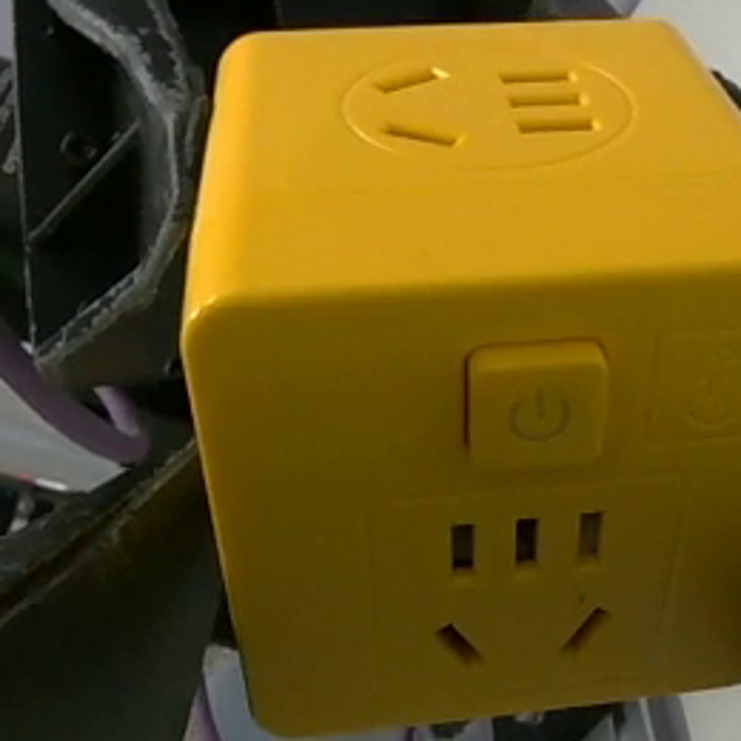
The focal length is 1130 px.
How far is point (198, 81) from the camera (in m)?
0.138
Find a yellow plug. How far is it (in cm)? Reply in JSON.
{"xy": [520, 314], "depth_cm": 9.5}
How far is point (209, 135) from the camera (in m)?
0.119
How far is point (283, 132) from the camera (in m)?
0.113
